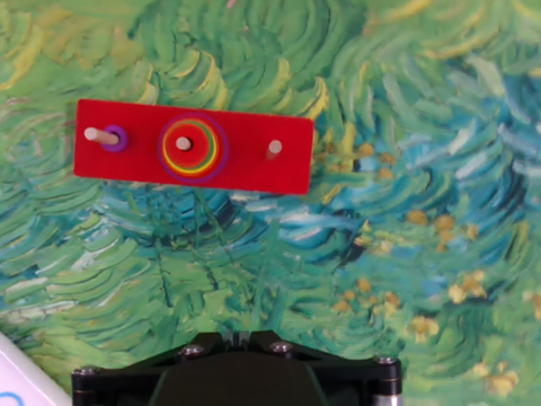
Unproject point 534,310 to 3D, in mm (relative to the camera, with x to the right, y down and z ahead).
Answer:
(209, 86, 418)

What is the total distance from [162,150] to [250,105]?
81 mm

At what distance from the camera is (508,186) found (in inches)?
16.21

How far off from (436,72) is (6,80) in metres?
0.334

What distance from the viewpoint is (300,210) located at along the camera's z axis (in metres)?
0.404

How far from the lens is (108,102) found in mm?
382

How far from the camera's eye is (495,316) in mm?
417

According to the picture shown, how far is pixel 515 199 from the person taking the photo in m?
0.412

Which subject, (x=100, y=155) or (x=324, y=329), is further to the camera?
(x=324, y=329)

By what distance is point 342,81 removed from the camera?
40.2 cm

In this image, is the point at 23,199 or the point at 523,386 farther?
the point at 523,386

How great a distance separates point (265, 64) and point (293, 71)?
2.3cm

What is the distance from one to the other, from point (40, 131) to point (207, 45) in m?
0.147

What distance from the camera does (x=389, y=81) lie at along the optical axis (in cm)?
40.4

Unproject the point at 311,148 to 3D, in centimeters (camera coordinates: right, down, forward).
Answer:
(3.2, -4.2, 39.5)

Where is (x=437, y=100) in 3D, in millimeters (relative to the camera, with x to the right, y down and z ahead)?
(130, -79, 407)

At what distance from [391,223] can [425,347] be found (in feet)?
0.340

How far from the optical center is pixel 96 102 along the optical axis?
1.251 ft

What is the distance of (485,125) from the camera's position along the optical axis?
409mm

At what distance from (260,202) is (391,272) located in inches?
4.64
